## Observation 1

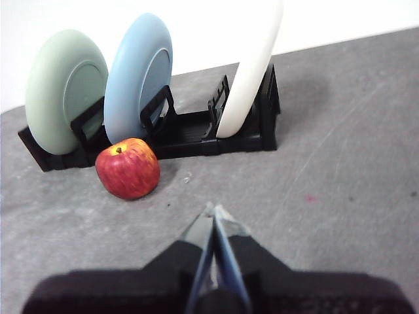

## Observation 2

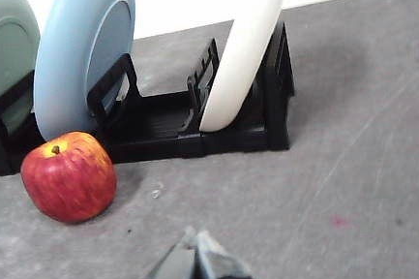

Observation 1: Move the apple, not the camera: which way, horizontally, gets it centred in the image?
right

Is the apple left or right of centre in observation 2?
left

